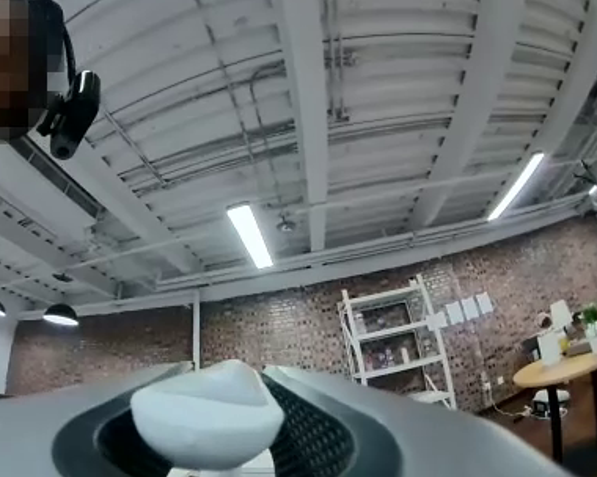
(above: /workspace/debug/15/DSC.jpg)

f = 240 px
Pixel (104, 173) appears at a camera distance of 1.66 metres.
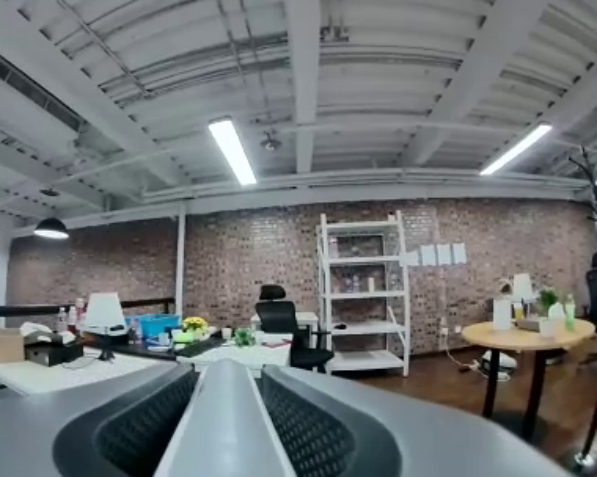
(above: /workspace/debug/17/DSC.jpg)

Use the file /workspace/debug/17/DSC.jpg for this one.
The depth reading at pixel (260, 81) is 2.02 metres.
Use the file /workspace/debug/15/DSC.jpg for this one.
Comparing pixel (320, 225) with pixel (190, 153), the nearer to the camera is pixel (190, 153).
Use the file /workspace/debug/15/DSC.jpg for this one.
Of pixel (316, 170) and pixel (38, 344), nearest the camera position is pixel (316, 170).
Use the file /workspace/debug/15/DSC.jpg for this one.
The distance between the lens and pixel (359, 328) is 2.74 metres.
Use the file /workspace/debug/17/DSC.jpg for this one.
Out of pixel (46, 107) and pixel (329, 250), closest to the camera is pixel (46, 107).
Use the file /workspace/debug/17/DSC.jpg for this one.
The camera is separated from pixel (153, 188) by 3.55 metres.
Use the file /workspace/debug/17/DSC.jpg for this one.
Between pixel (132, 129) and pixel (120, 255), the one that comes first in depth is pixel (132, 129).
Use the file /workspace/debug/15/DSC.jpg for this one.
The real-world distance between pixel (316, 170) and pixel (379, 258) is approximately 2.22 metres.
